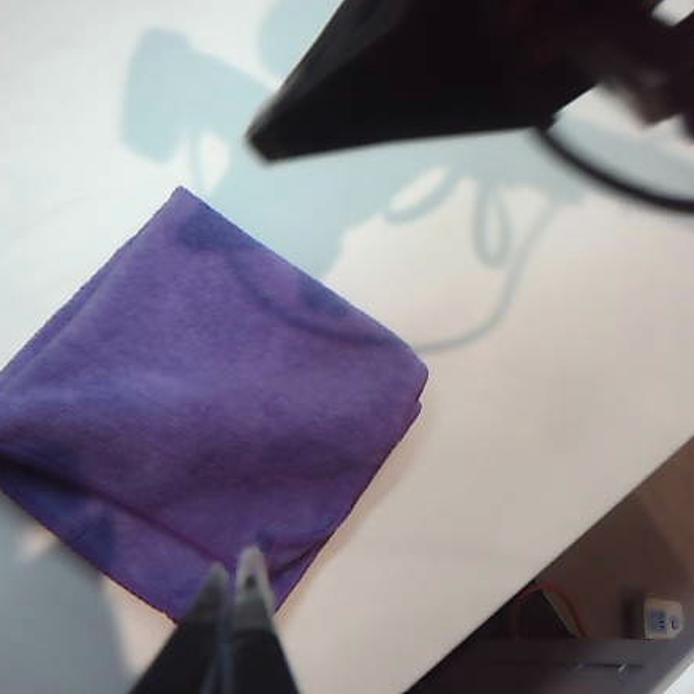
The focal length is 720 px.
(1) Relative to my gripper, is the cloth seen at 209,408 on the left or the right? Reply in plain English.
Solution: I'd say left.
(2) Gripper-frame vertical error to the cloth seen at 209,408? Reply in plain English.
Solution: Move 95 mm down.
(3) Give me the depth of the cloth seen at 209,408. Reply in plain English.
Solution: That's 293 mm.
